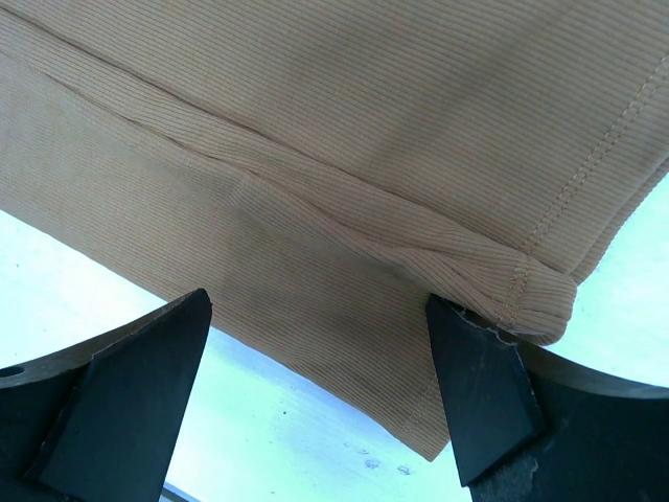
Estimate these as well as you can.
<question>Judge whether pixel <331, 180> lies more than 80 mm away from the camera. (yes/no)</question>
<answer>yes</answer>
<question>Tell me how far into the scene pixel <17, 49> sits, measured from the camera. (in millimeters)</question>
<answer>153 mm</answer>
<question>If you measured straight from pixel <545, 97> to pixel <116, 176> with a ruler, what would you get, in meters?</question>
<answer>0.156 m</answer>
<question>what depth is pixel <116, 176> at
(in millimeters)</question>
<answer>164 mm</answer>
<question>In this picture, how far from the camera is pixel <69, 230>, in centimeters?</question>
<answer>18.1 cm</answer>
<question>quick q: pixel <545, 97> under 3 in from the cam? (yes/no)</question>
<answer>no</answer>
